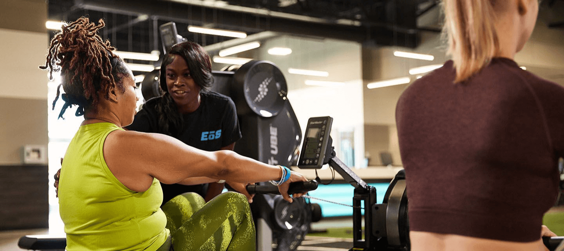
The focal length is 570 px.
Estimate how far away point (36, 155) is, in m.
6.934
